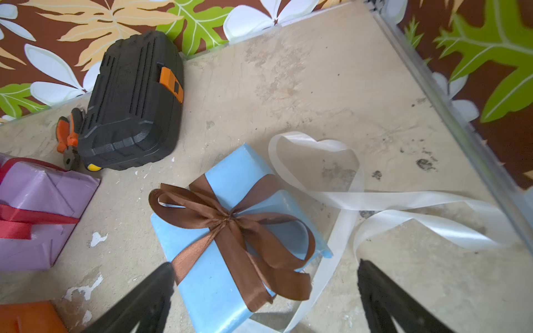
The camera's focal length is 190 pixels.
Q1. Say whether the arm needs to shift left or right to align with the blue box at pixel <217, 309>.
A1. left

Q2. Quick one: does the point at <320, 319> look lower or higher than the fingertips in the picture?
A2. lower

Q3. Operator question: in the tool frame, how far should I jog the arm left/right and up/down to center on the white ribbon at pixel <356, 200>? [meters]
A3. 0.116 right / 0.058 down

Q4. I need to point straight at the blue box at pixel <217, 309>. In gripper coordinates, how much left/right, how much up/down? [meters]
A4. 0.042 left / 0.086 down

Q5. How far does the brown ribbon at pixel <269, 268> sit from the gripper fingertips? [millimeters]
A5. 74

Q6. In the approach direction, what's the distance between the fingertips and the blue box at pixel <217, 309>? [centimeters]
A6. 2.9

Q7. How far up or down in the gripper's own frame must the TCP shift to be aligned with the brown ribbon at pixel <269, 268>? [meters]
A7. 0.058 down

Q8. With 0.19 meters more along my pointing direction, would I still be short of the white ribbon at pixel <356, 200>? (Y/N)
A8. N

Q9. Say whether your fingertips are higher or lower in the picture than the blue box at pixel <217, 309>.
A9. higher

